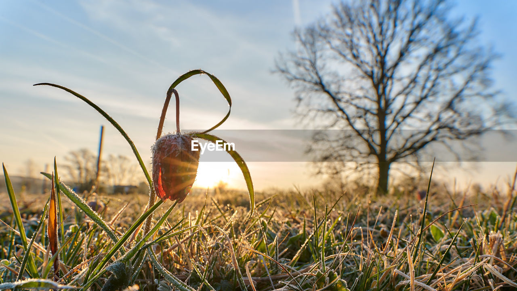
the brown seed pod located at [174, 167] physical width: 2 cm.
longest extent of the brown seed pod located at [174, 167]: 3 cm.
object length the green grass blade located at [112, 123]: 8 cm.
the dry grass blade located at [53, 230] length: 5 cm.
